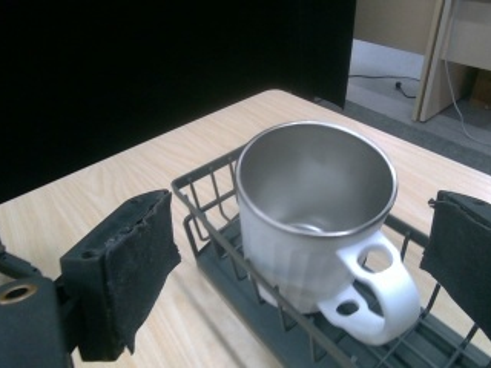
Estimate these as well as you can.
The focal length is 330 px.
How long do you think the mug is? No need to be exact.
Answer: 13 cm.
